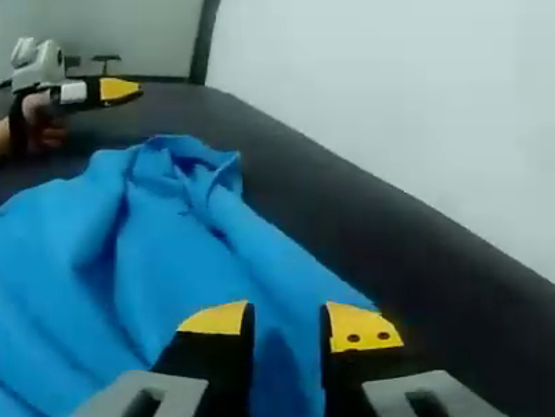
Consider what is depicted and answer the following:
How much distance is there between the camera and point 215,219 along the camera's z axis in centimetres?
22.9

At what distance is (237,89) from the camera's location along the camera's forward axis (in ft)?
2.52

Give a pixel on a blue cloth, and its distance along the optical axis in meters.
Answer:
(58, 266), 0.145 meters

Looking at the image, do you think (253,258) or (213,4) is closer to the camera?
(253,258)

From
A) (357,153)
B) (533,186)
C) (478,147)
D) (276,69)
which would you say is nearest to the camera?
(533,186)

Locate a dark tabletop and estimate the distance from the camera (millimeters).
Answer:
(432, 254), 292 millimeters

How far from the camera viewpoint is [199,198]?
243 mm

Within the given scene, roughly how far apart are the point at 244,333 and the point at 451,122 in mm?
399

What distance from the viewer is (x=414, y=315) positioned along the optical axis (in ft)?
0.69

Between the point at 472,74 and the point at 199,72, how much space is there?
86.3cm

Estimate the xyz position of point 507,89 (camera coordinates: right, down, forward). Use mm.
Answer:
(299, -144, 270)

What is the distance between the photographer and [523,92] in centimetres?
25.2

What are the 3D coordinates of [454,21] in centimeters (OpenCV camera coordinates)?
(25.3, -25.8, 29.7)

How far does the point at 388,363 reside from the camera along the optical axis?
71 mm

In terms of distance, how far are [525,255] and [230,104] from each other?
0.69 metres

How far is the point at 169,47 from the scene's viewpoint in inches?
32.62

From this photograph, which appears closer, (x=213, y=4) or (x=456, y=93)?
(x=456, y=93)

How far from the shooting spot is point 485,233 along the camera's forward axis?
34.2cm

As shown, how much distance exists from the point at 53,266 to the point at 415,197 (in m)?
0.46
